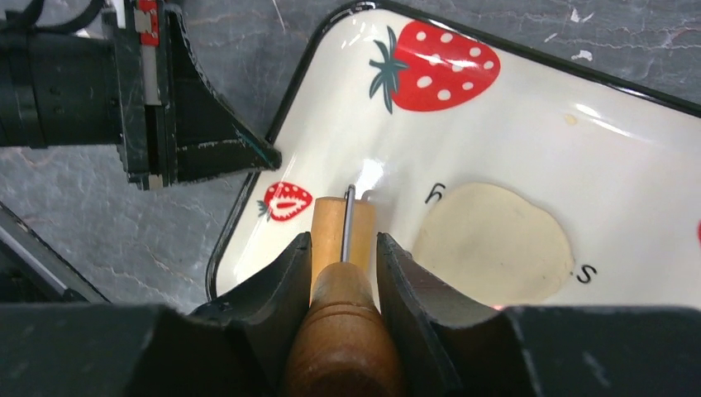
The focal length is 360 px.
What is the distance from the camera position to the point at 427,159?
0.791 ft

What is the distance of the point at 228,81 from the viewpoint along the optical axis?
0.30 meters

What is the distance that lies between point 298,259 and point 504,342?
0.271 ft

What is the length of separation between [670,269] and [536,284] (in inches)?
2.71

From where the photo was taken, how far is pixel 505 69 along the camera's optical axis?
0.729 feet

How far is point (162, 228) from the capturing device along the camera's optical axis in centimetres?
31.7

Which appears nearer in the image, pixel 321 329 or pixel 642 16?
pixel 321 329

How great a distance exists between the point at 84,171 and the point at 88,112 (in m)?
0.22

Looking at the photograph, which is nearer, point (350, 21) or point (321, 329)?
point (321, 329)

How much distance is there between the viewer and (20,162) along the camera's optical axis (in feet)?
1.26

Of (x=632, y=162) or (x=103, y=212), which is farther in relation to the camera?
(x=103, y=212)

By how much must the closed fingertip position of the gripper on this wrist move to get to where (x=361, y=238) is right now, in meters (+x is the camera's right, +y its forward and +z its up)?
(0.009, 0.063, -0.006)

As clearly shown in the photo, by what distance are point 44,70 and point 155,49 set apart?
5.0 cm

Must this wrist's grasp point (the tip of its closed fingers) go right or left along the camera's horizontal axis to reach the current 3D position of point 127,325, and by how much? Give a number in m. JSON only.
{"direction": "left", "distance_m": 0.020}

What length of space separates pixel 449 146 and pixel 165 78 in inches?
6.78

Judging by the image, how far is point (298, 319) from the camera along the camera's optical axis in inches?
3.57

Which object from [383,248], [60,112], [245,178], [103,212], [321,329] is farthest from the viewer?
[103,212]

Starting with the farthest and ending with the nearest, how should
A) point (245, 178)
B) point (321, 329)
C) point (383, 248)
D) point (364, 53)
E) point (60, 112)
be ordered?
point (245, 178) → point (364, 53) → point (60, 112) → point (383, 248) → point (321, 329)

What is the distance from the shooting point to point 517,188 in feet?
0.73

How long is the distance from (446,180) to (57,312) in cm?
22.4

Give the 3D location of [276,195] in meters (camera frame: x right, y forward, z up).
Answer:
(-0.056, 0.276, 0.003)

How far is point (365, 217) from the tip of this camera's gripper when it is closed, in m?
0.07

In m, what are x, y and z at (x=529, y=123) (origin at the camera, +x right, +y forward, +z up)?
(0.112, 0.221, 0.048)

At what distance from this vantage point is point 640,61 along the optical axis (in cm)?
20.6

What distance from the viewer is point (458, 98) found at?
0.771ft

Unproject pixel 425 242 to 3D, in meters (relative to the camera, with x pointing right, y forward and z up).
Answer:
(0.051, 0.237, -0.028)

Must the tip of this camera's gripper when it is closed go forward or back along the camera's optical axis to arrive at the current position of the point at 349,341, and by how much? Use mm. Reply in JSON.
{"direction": "back", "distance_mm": 71}
